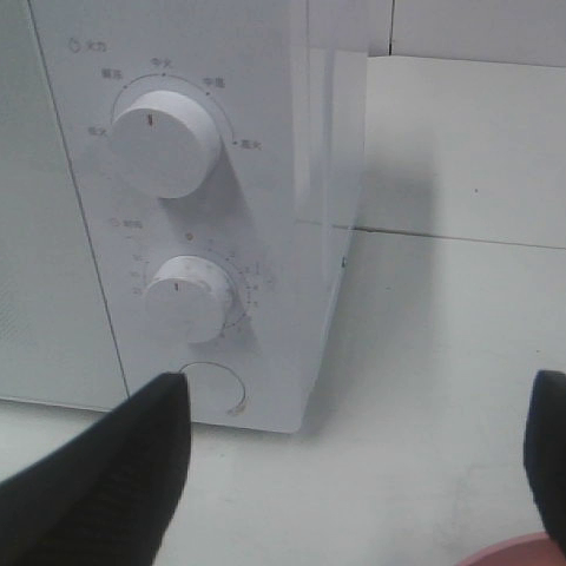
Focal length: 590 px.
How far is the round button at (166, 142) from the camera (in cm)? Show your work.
Actual size ≈ 4.1 cm
Edges: (127, 182), (202, 107)
Size in pixels = √((202 - 127)² + (182 - 107)²) = 106 px
Distance = focal length × actual size / size in pixels = 590 × 4.1 / 106 = 22.8 cm
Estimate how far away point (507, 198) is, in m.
0.60
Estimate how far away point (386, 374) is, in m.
0.38
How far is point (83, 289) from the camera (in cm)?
28.0
